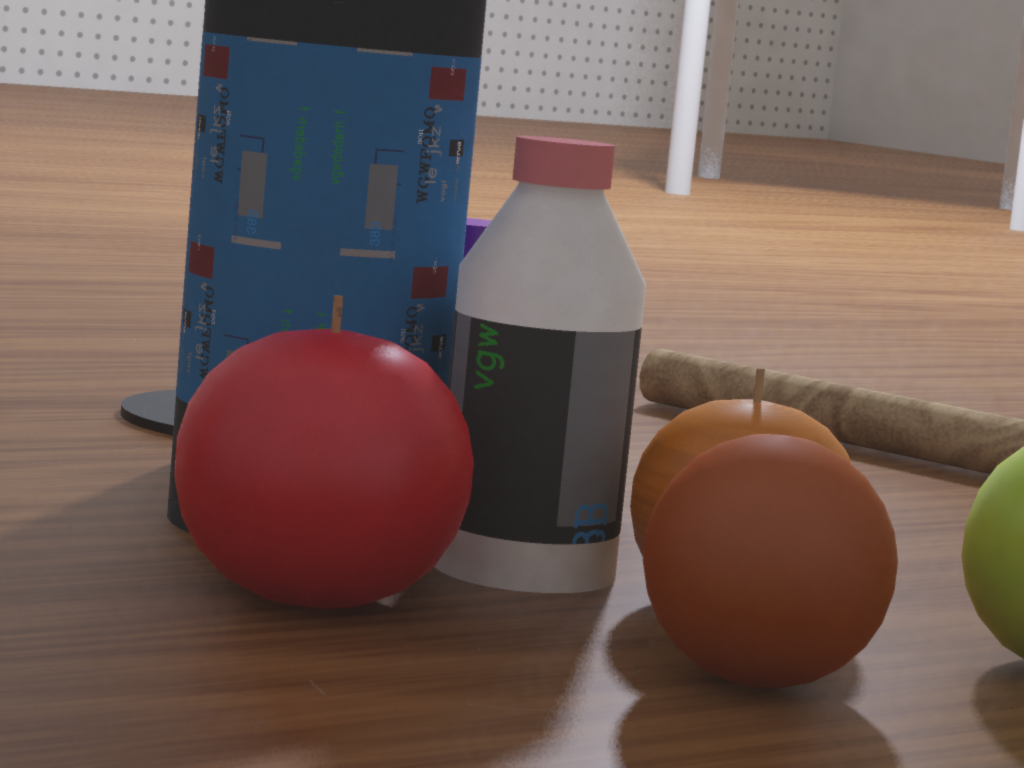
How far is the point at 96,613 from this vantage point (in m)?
0.62

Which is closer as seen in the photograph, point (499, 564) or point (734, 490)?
point (734, 490)

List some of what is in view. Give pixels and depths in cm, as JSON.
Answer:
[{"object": "bottle", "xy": [547, 376], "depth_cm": 68.3}]

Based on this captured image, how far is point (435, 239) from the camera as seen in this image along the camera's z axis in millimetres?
715

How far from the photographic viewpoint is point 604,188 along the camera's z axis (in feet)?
2.28

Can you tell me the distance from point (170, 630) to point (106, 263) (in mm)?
830

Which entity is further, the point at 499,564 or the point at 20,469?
the point at 20,469

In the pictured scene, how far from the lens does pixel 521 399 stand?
0.69m

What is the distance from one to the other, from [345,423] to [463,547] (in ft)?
0.32

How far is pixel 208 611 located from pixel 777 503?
0.16 metres

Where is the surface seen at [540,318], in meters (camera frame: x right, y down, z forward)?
(0.008, -0.019, 0.681)

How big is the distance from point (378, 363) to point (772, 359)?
0.66 meters

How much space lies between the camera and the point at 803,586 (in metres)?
0.58

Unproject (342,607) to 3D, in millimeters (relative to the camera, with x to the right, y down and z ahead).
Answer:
(-47, 62, 643)

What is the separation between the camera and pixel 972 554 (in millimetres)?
649

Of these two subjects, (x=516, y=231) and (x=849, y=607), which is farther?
(x=516, y=231)

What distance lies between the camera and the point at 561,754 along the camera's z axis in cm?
54.0

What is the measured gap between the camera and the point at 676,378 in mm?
1053
